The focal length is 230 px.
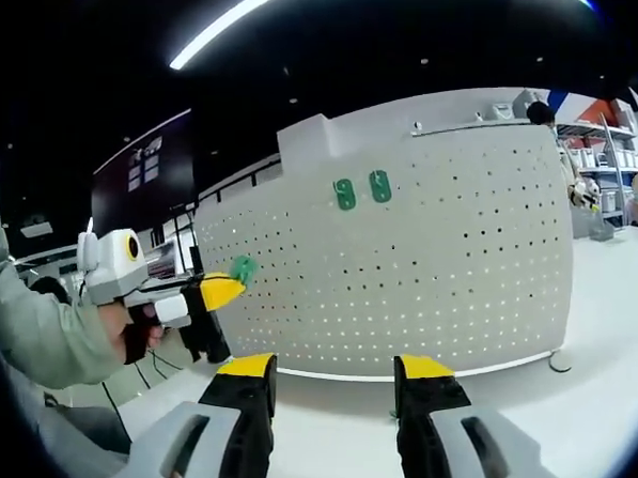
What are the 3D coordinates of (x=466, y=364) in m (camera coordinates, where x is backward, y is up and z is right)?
(-0.261, -0.196, 0.232)

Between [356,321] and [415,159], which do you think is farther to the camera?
[356,321]

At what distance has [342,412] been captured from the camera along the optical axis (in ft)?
0.882

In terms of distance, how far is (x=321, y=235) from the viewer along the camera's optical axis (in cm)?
34.1

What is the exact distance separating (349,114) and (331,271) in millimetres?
2997

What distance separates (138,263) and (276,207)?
23.3 cm

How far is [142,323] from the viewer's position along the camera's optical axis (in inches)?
6.19

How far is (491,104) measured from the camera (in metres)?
1.856

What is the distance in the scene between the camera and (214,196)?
4582 millimetres

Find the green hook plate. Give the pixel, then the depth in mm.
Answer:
(244,270), 223 mm

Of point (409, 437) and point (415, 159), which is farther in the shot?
point (415, 159)

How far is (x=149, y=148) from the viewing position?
57.6cm

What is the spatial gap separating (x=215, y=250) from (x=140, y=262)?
262 millimetres

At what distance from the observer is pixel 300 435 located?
229 millimetres

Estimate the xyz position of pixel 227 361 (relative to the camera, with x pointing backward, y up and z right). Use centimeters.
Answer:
(-48.8, -31.2, -24.2)

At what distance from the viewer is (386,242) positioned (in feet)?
0.985

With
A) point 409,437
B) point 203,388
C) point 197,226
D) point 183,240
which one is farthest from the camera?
point 183,240

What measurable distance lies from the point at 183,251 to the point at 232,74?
462.2 centimetres

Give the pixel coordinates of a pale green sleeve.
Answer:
(41, 336)
